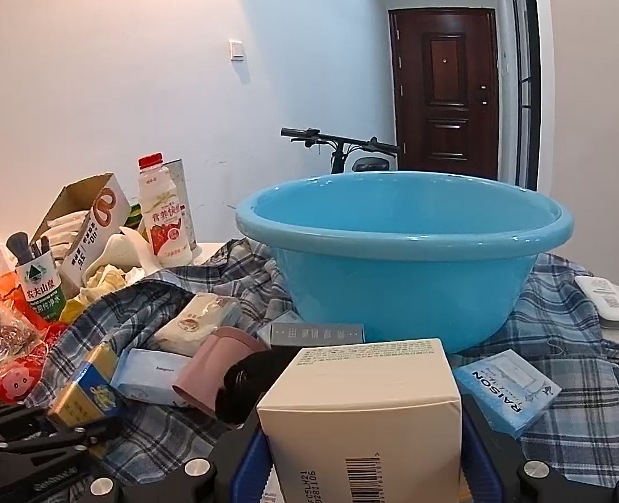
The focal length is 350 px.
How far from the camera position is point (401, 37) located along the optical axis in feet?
10.856

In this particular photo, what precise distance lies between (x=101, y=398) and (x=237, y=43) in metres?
1.441

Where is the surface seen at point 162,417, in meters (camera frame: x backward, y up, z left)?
(-0.241, -0.126, 0.123)

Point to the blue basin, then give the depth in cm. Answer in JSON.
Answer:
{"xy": [403, 260], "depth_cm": 17.8}

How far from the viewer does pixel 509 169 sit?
9.406ft

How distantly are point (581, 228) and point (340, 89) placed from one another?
1.784 metres

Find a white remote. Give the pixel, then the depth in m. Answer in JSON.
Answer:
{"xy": [605, 300], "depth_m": 0.273}

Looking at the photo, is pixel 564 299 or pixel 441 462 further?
pixel 564 299

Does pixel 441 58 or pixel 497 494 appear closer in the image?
pixel 497 494

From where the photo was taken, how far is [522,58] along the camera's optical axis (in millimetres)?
2084

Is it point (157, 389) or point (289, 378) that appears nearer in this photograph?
point (289, 378)

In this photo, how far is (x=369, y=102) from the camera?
2847mm

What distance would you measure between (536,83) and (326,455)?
2.426 m

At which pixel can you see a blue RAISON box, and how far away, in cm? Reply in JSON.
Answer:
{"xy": [508, 391], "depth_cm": 17.3}

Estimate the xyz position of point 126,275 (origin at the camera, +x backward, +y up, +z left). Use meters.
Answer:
(-0.448, -0.024, 0.262)

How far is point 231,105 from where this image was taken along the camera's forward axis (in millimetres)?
1313

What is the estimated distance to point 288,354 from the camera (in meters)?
0.207

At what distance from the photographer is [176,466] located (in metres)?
0.204

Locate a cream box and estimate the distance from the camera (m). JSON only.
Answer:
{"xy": [366, 436], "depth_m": 0.084}

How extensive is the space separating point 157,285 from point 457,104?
3.840 m

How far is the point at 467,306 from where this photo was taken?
0.217 m
